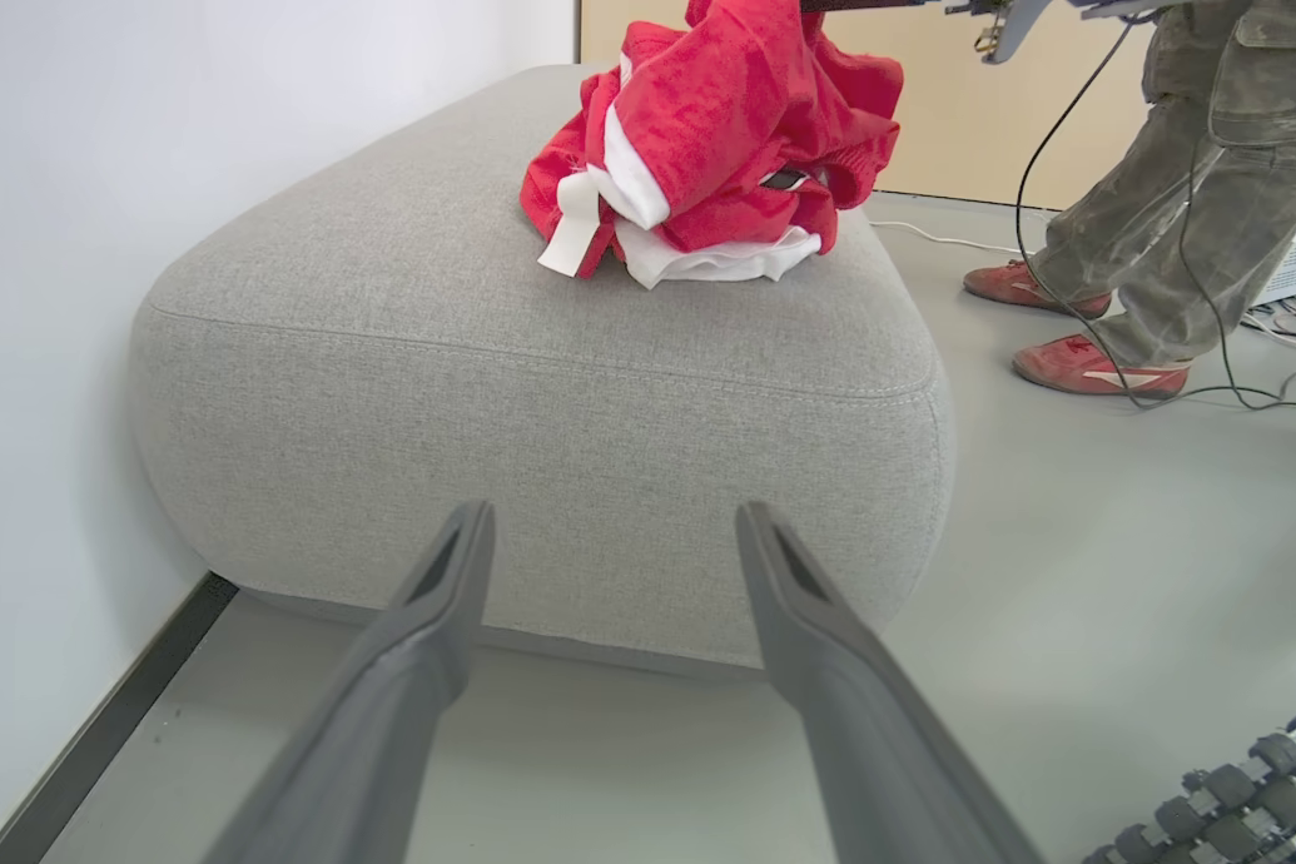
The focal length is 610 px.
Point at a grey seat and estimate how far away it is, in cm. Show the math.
Position in the image: (529, 377)
Endpoints: (155, 283), (951, 430)
Apparent size = √((951 - 155)² + (430 - 283)²) = 809 px
Real size ≈ 48.7 cm
Distance from the camera = focal length · real size / apparent size = 610 · 48.7 / 809 = 36.7 cm
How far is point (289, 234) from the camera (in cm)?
38.8
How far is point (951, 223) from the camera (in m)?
1.507
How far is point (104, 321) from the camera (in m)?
0.407
